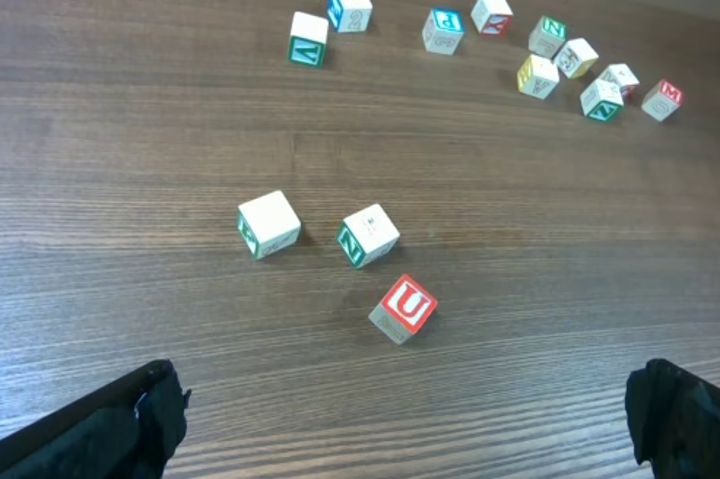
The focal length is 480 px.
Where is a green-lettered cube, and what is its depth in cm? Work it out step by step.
Location: (368, 232)
Endpoints: (344, 248), (390, 220)
Size in the image = √((390 − 344)² + (248 − 220)²) = 54 px
True size ≈ 3.8 cm
Distance from the camera = focal length × true size ÷ size in the image = 480 × 3.8 ÷ 54 = 33.8 cm
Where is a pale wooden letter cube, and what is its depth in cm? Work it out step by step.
Location: (536, 78)
Endpoints: (529, 94), (547, 58)
Size in the image = √((547 − 529)² + (94 − 58)²) = 40 px
True size ≈ 3.9 cm
Distance from the camera = focal length × true size ÷ size in the image = 480 × 3.9 ÷ 40 = 46.8 cm
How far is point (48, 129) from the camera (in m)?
0.313
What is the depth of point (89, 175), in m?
0.307
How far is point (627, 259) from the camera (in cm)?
43.6
